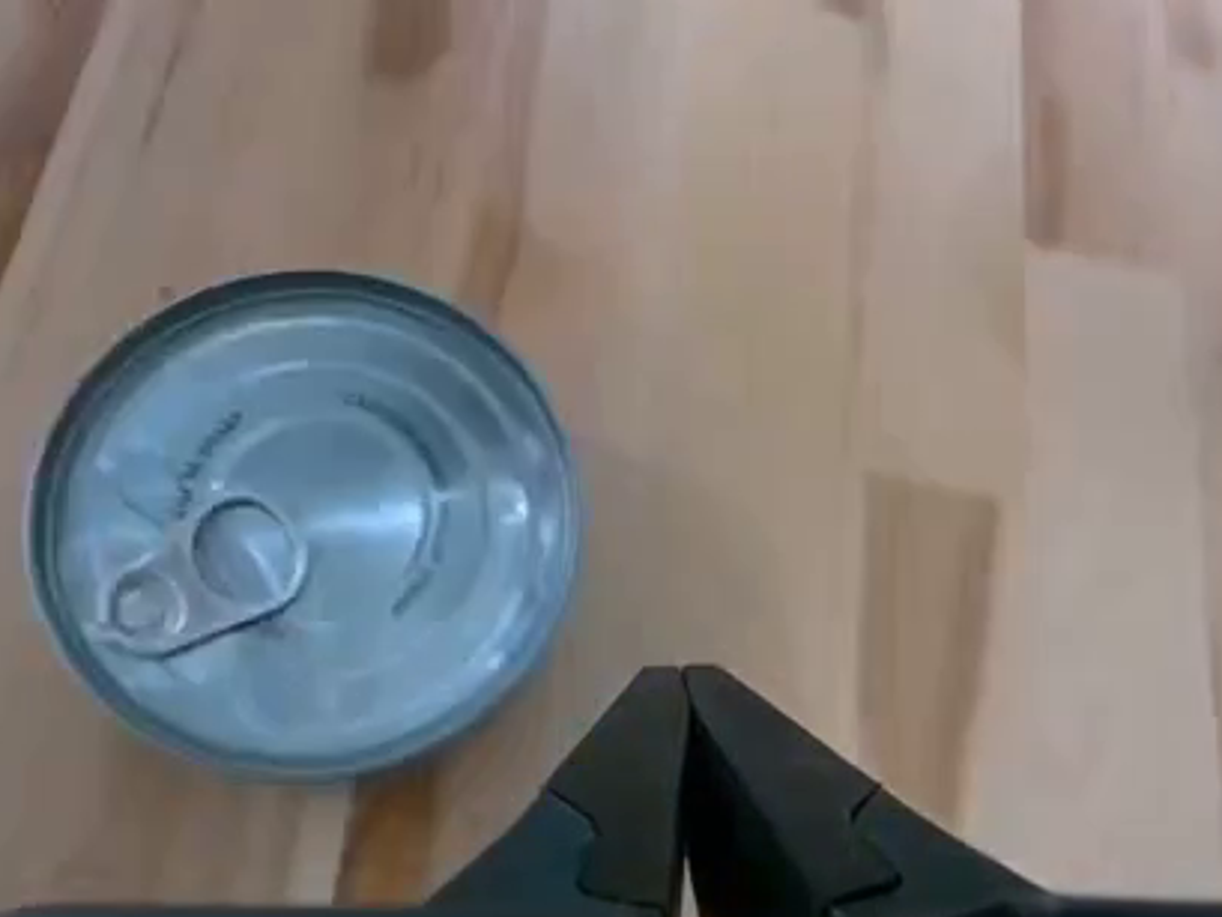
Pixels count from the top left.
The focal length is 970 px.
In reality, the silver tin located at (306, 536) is 8.2 centimeters wide.
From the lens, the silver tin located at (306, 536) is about 15.8 centimeters away.
